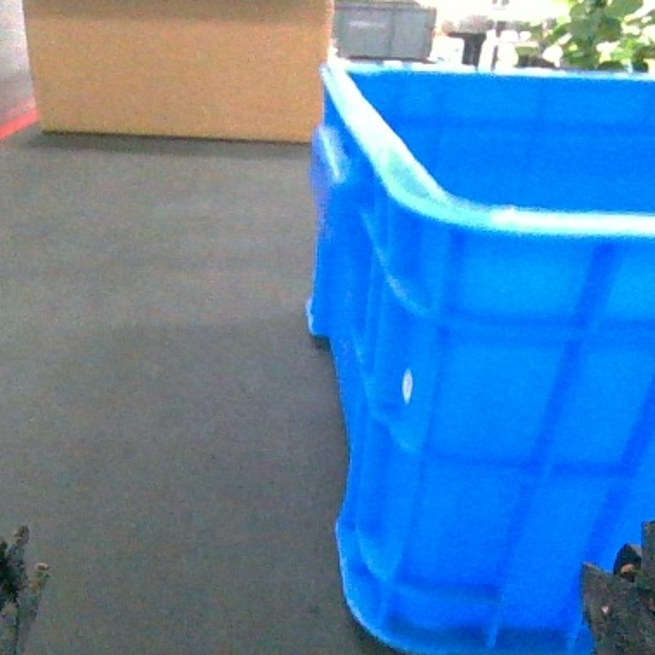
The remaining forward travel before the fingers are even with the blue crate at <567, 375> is 99 mm.
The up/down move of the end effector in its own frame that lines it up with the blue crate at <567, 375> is 20 mm down.
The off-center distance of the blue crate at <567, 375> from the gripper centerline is 78 mm to the right.
